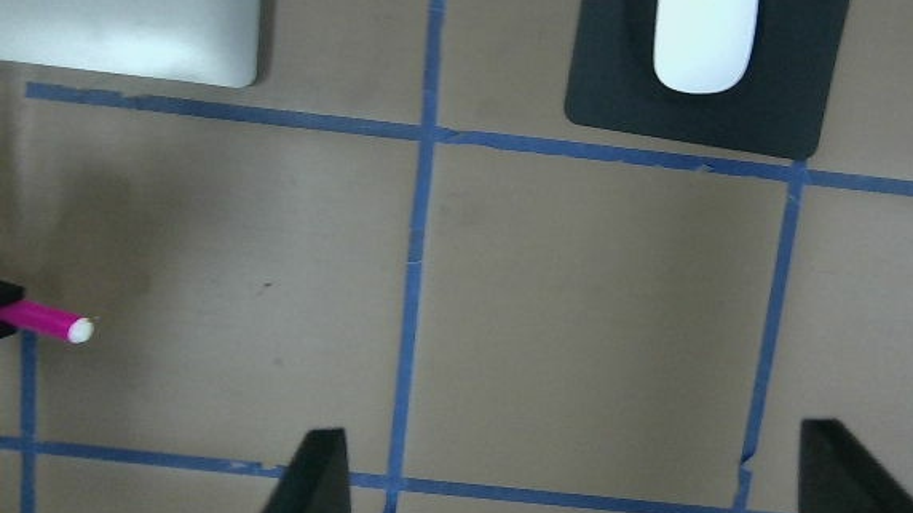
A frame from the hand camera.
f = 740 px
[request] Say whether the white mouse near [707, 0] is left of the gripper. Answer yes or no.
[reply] No
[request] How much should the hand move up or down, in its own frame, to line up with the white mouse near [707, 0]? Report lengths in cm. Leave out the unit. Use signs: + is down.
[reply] -13.3
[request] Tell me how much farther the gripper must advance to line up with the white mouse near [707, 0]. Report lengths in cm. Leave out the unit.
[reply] 28.2
